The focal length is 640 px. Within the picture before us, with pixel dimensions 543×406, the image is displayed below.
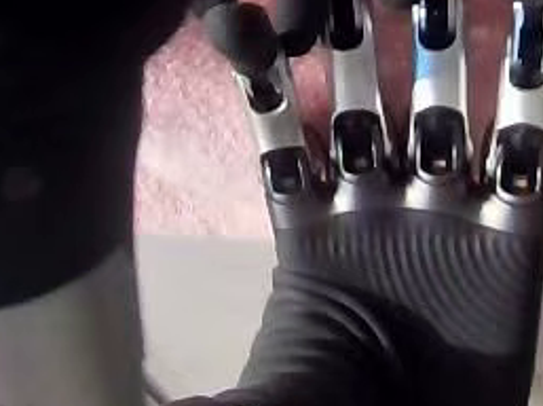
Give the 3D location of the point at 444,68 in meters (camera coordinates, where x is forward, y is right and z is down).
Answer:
(0.175, 0.048, -0.037)

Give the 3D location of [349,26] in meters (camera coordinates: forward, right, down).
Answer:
(0.178, 0.022, -0.050)

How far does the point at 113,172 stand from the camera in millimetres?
61

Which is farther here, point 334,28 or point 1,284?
point 334,28

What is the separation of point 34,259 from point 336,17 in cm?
13.7

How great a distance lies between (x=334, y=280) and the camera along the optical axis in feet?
0.639

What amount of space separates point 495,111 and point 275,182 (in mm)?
66

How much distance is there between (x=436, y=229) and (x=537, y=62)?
0.053 m

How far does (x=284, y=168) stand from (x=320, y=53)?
0.035 meters

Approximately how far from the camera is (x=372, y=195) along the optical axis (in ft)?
0.617

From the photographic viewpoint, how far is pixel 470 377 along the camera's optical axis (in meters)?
0.196

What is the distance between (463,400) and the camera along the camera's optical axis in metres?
0.199

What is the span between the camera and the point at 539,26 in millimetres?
166

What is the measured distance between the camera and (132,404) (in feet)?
0.279

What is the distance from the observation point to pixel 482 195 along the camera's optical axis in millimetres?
182

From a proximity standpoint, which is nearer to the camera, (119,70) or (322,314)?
(119,70)

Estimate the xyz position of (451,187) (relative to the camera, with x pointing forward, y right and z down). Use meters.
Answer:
(0.183, 0.051, -0.005)

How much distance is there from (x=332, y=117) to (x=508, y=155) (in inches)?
1.93

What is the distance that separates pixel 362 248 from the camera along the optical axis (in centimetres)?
19.2

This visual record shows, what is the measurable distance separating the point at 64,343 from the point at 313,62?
13.8 cm
